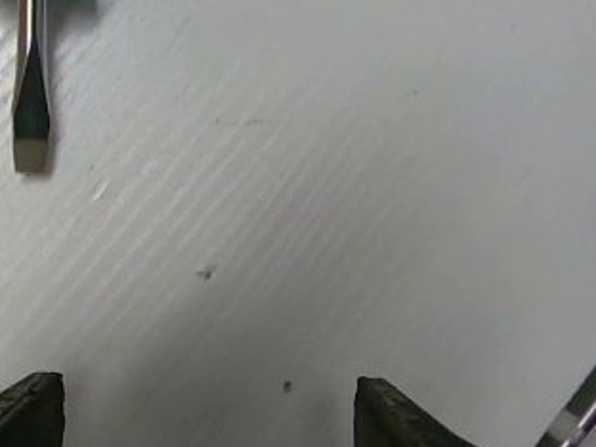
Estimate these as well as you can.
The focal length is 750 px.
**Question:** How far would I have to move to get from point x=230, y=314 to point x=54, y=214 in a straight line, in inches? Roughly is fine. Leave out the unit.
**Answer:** 2

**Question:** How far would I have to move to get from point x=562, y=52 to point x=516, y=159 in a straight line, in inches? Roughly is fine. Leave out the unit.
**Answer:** 1

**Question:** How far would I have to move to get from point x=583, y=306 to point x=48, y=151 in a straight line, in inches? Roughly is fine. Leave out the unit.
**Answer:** 6

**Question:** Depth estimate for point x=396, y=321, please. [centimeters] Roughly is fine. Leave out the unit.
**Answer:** 19

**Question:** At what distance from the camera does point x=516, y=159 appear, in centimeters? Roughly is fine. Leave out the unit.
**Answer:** 20

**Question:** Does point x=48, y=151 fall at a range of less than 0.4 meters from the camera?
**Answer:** Yes

